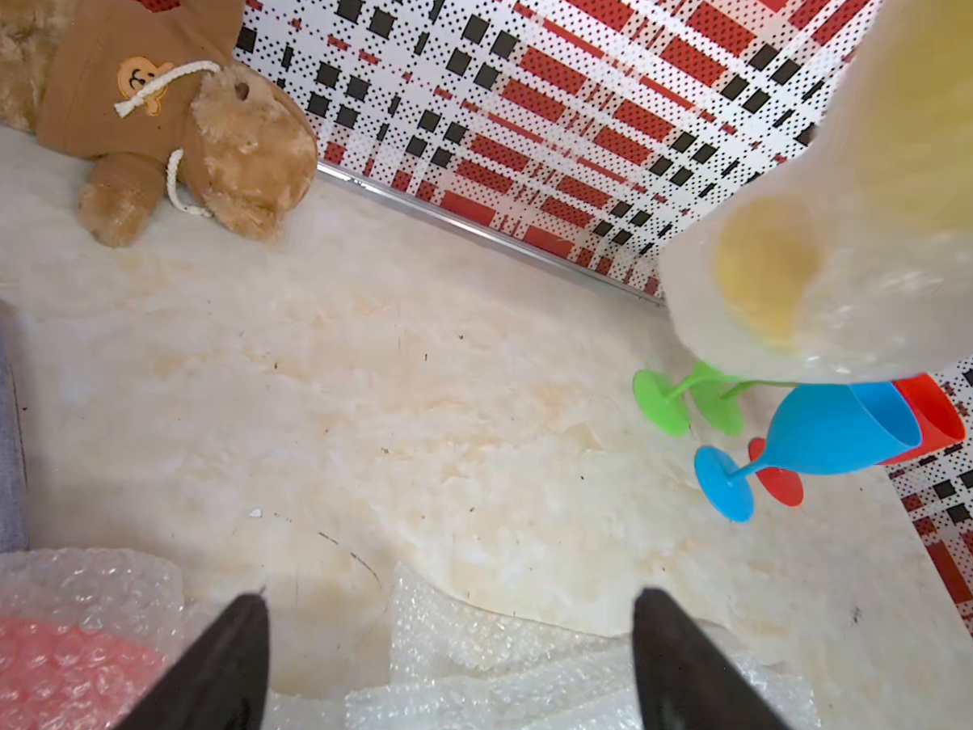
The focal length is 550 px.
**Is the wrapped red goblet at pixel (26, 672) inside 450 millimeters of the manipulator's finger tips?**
Yes

